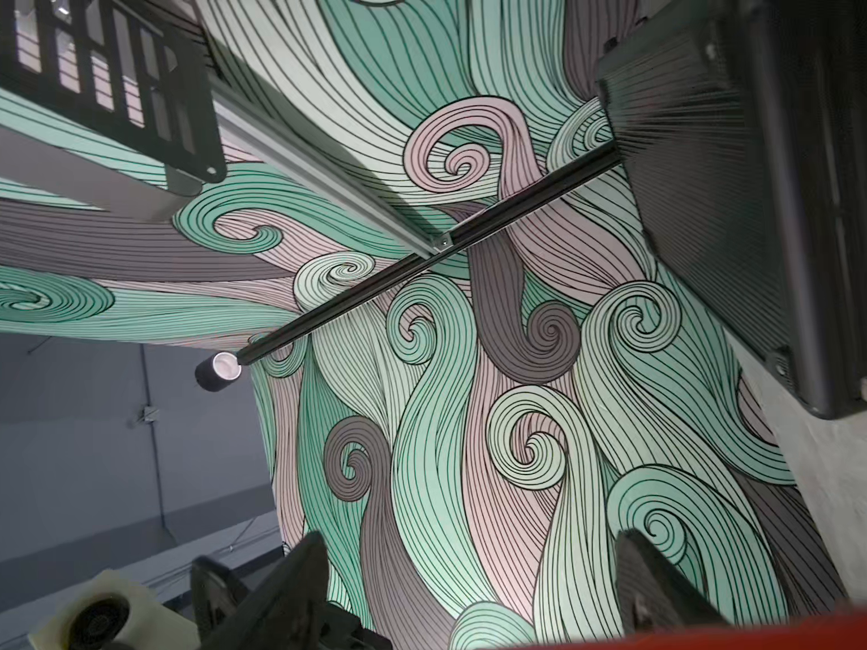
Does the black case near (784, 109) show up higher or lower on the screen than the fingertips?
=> higher
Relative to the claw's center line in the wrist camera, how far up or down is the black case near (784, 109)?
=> 9.5 centimeters up
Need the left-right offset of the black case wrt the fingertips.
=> 12.3 centimeters right
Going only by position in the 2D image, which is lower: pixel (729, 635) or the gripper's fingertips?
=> pixel (729, 635)
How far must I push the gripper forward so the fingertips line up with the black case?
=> 10.7 centimeters
